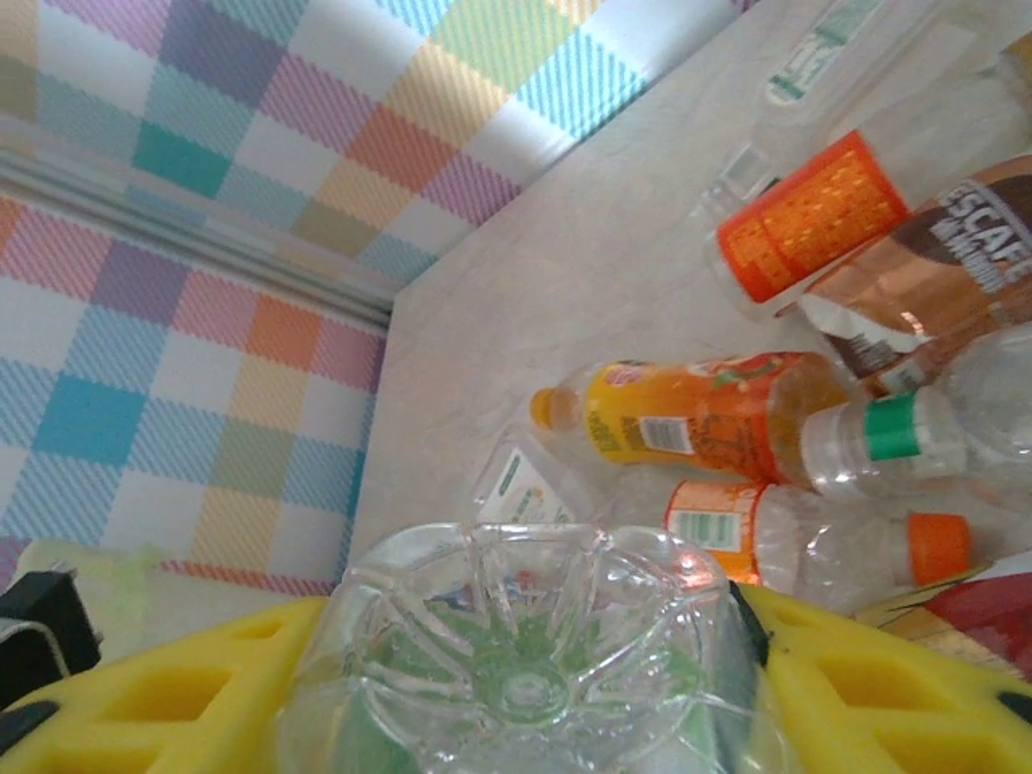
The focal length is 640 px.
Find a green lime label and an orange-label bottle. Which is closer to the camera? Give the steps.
Green lime label: at (890, 431), depth ~ 23.8 cm
Orange-label bottle: at (836, 202), depth ~ 27.8 cm
Comparison: 23.8 < 27.8
Answer: green lime label
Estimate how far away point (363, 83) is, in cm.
55.7
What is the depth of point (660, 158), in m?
0.483
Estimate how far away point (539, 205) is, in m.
0.617
